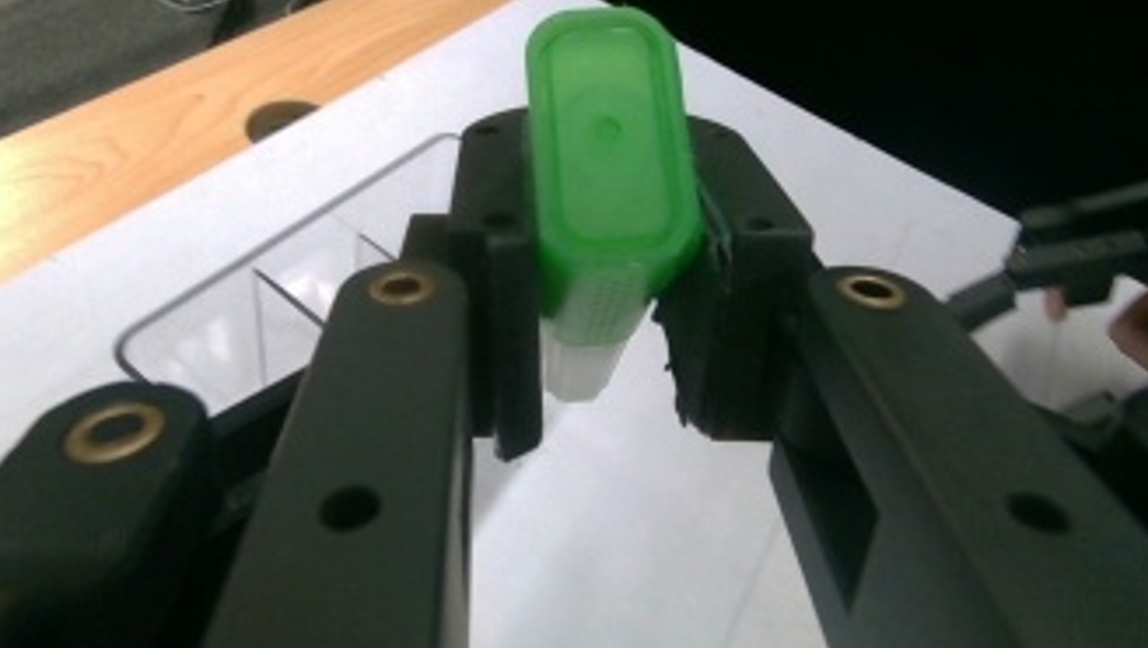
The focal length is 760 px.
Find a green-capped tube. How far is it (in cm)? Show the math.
Pixel: (603, 159)
Edges: (534, 208), (702, 196)
Size in pixels = sqrt((702 - 534)^2 + (208 - 196)^2) = 168 px
Actual size ≈ 2.0 cm
Distance = focal length * actual size / size in pixels = 760 * 2.0 / 168 = 9.0 cm
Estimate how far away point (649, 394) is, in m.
0.33
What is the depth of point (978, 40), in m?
0.81
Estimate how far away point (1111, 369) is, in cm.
41.0
